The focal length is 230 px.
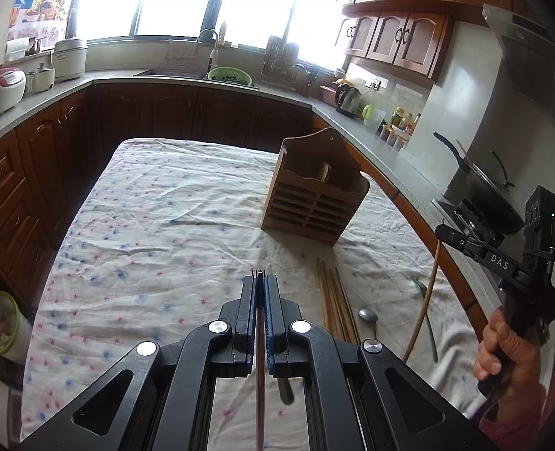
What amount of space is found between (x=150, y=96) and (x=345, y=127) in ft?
3.70

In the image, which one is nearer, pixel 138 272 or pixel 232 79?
pixel 138 272

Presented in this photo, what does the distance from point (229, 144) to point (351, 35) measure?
130.9cm

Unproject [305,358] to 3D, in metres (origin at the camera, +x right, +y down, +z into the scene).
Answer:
(0.010, 0.043, 0.066)

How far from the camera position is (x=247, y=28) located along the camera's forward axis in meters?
1.43

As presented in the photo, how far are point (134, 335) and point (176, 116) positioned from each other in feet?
4.47

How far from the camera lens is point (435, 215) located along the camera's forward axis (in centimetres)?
60.5

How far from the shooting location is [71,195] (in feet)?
3.18

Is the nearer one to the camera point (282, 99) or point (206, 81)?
point (206, 81)

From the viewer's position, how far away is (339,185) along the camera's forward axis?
402 millimetres

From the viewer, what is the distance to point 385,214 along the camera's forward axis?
596 mm

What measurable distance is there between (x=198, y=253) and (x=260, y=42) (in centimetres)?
201.7

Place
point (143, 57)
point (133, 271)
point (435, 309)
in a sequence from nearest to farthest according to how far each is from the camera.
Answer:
point (133, 271) → point (435, 309) → point (143, 57)

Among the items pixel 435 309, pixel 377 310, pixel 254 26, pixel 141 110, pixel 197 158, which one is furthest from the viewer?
pixel 254 26

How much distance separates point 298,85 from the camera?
5.221 ft

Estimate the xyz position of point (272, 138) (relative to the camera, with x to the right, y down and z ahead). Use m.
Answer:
(-0.030, -0.575, 1.461)

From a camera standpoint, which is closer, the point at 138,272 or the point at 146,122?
the point at 138,272

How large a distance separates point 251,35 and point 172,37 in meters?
0.68

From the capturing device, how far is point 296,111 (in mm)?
1360

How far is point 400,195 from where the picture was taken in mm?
732

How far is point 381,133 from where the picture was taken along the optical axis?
1.22 m

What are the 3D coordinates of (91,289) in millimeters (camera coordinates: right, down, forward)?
(-229, 81, 212)

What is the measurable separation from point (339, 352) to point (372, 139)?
124.2cm
